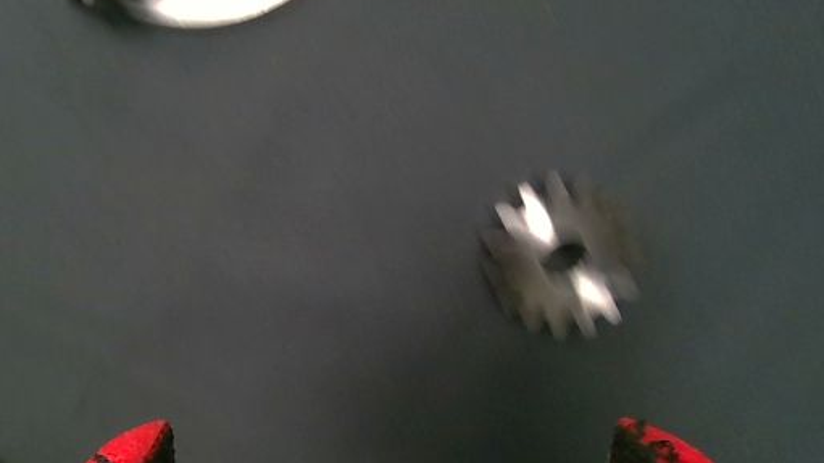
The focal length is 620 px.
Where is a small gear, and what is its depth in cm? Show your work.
Position in the image: (561, 252)
Edge pixels: (523, 184), (596, 330)
Apparent size = √((596 − 523)² + (330 − 184)²) = 163 px
Real size ≈ 6.2 cm
Distance from the camera = focal length × real size / apparent size = 620 × 6.2 / 163 = 23.6 cm
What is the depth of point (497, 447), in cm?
25.3
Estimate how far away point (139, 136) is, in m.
0.22
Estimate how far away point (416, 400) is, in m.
0.25
